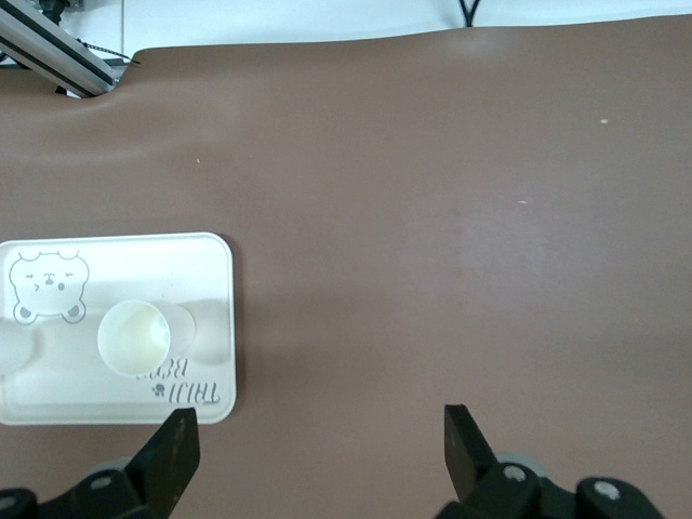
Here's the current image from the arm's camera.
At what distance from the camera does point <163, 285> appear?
19.6 in
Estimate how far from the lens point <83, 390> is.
19.8 in
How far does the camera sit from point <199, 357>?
19.3 in
